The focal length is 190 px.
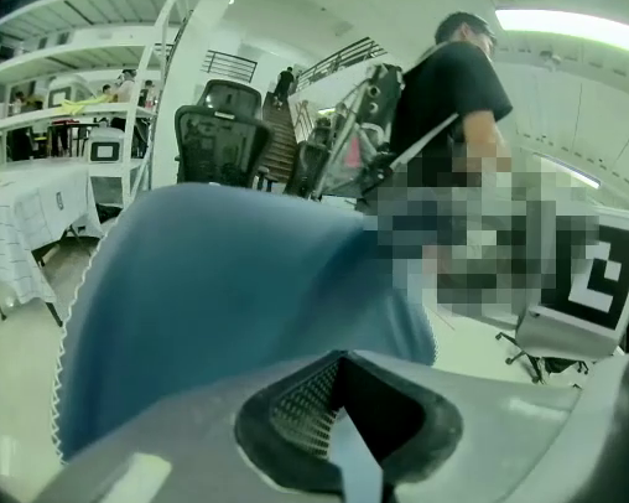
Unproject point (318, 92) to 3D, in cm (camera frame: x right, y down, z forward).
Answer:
(-0.4, -422.4, 413.9)

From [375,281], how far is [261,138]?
97.8 centimetres

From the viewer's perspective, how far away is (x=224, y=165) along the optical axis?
3.032ft

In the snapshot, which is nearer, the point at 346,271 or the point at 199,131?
the point at 346,271

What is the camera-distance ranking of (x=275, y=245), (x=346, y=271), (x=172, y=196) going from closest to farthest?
(x=172, y=196)
(x=275, y=245)
(x=346, y=271)

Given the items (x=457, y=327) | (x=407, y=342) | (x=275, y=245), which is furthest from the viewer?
(x=457, y=327)

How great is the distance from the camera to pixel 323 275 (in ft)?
0.54

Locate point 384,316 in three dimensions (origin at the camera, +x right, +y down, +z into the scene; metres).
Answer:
(0.085, 0.080, 0.210)

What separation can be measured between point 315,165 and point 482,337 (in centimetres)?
216.9

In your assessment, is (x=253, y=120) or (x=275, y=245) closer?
(x=275, y=245)

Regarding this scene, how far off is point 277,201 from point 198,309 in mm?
97

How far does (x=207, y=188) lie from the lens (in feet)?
0.39

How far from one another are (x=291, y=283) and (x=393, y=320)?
0.15 m

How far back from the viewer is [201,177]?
0.93 m

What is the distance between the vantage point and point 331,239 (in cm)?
16.7

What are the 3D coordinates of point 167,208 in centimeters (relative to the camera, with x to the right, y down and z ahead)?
(-9.5, -2.8, 10.6)

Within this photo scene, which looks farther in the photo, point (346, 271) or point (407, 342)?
point (407, 342)

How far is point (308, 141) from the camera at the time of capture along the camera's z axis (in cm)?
128.5

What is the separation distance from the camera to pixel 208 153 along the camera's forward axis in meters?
0.85

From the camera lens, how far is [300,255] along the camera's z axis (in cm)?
15.4

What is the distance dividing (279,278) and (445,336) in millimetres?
1659

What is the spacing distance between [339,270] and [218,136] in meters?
0.99

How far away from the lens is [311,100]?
4.69m
